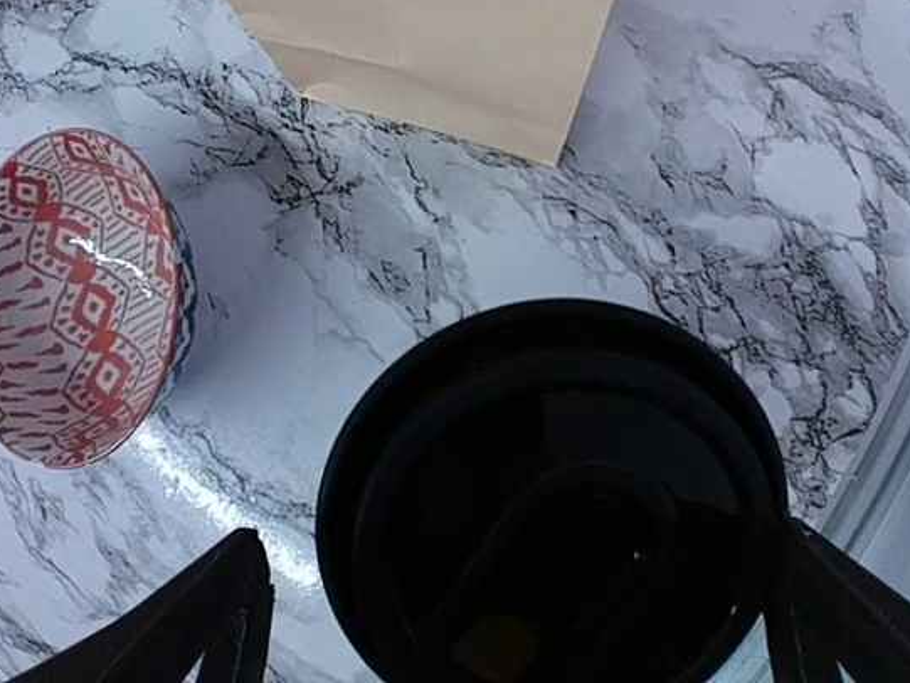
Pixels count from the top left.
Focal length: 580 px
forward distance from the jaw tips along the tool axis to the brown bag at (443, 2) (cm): 7.9
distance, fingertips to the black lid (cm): 1.4
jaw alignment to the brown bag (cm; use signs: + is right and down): -1.7, -9.0
